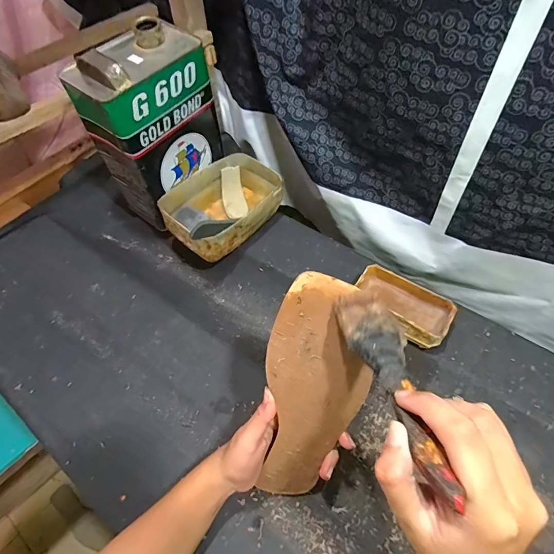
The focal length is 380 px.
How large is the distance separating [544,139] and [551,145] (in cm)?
1.3

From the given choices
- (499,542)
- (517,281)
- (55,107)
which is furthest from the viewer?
(517,281)

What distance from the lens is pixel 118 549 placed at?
337 mm

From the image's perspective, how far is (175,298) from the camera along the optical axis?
0.564m

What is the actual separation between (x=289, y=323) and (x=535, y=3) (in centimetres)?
43.8

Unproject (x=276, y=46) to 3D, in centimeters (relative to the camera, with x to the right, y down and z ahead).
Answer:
(0.0, -38.5, 62.6)

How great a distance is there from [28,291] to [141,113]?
31.8 centimetres

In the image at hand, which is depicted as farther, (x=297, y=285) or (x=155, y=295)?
(x=155, y=295)

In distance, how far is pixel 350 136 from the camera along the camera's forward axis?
65.9 centimetres

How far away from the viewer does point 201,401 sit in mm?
464

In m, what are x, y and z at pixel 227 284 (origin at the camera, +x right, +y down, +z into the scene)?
(-0.077, 0.013, 0.590)

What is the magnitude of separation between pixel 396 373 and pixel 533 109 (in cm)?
42.6

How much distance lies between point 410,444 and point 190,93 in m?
0.495

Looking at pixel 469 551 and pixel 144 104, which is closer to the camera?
pixel 469 551

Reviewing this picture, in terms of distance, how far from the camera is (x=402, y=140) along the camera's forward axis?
0.590m

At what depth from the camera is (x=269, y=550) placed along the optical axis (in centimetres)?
37.2

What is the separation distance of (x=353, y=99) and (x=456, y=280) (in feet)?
1.251

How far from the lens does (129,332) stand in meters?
0.521

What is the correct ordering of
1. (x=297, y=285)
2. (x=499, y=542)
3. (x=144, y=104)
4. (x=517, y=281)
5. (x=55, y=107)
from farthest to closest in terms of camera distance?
(x=517, y=281)
(x=55, y=107)
(x=144, y=104)
(x=297, y=285)
(x=499, y=542)

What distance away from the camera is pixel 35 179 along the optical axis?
699 mm

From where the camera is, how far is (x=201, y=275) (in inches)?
23.72

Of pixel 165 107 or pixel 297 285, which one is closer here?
pixel 297 285

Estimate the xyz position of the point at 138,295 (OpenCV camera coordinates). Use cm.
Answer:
(-20.5, 2.8, 55.6)
